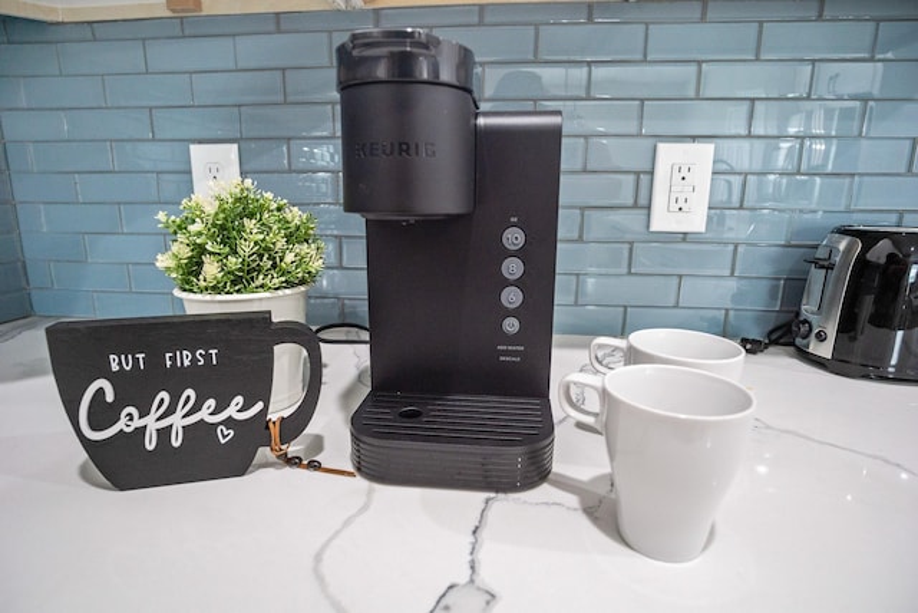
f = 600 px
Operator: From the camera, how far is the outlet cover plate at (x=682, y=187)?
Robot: 69 centimeters
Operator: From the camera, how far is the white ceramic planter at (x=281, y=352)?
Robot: 49 centimeters
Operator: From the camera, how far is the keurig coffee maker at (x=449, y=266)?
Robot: 47 centimeters
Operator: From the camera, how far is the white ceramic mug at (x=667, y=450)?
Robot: 33 centimeters
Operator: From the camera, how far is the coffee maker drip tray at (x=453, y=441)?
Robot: 41 centimeters
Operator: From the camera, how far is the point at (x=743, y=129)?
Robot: 68 centimeters
